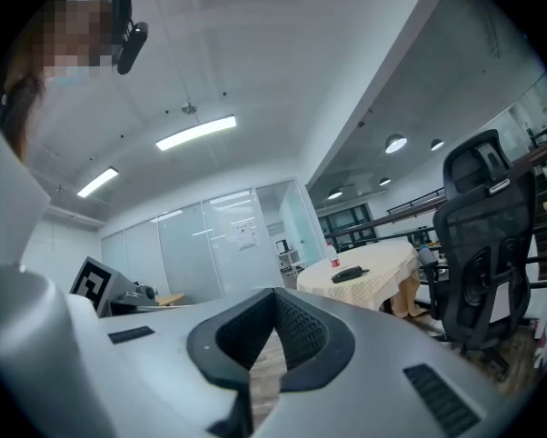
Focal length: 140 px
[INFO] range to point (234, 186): 275.6 cm
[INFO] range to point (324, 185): 544.3 cm
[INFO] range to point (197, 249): 238.7 cm
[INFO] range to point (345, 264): 100.6 cm
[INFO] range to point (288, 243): 491.4 cm
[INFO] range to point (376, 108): 230.7 cm
